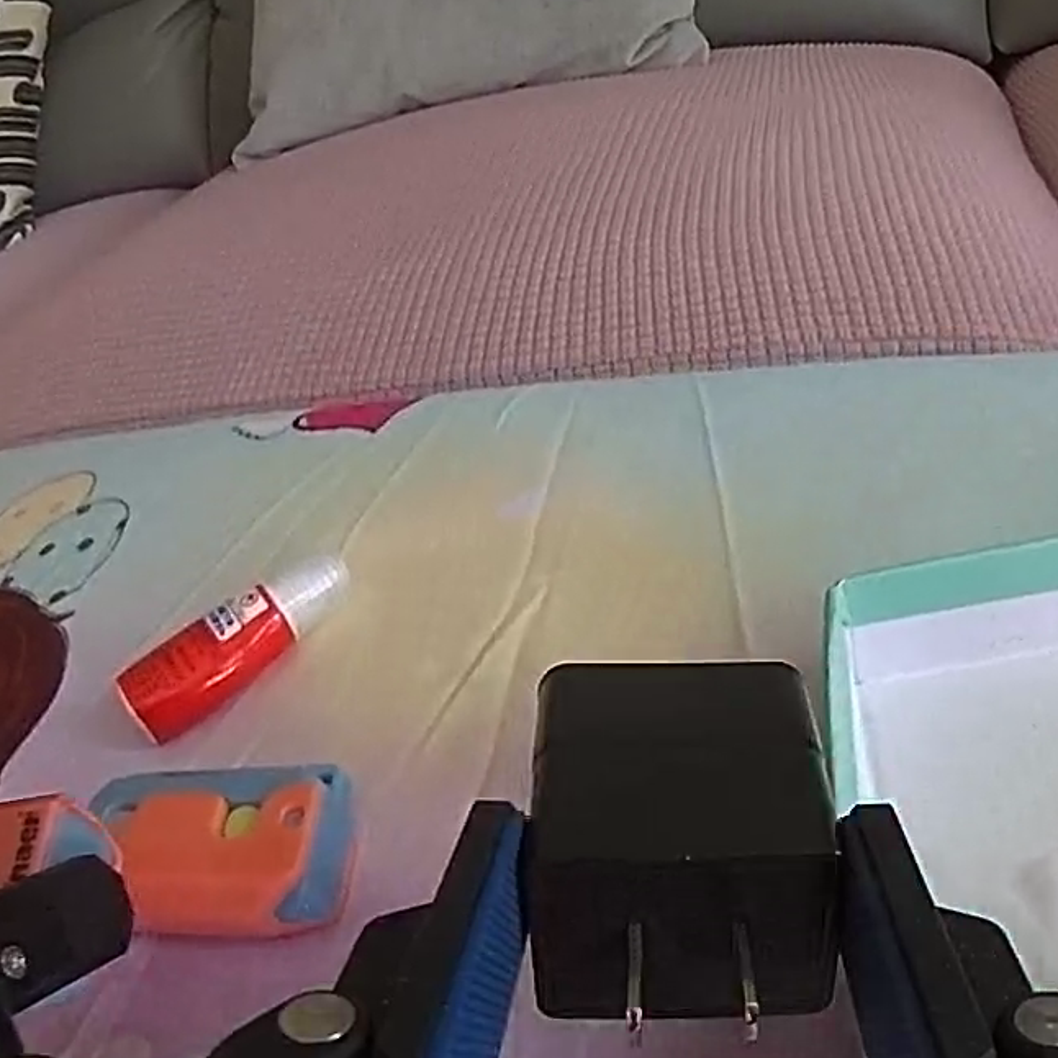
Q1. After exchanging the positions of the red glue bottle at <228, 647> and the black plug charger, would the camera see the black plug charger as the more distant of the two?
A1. yes

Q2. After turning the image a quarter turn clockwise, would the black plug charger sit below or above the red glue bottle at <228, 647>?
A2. below

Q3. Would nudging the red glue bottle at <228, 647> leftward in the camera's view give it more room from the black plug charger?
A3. yes

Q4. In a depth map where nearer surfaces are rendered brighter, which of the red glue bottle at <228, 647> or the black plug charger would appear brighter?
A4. the black plug charger

